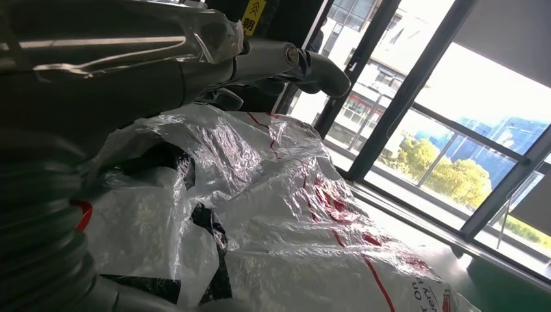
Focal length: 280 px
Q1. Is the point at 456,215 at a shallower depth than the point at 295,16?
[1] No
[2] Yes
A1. 1

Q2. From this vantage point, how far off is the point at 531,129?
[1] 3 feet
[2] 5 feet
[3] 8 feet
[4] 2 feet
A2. 3

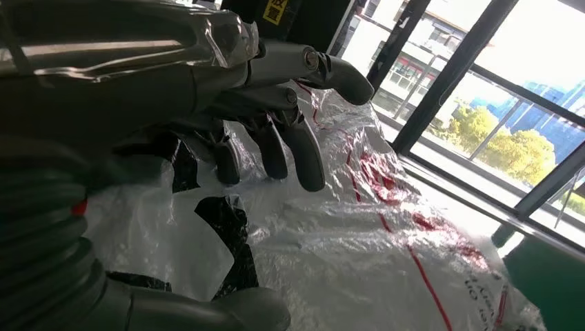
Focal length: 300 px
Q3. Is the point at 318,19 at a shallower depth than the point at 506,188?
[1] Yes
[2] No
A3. 1

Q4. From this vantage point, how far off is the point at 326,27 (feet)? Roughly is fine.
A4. 1 foot

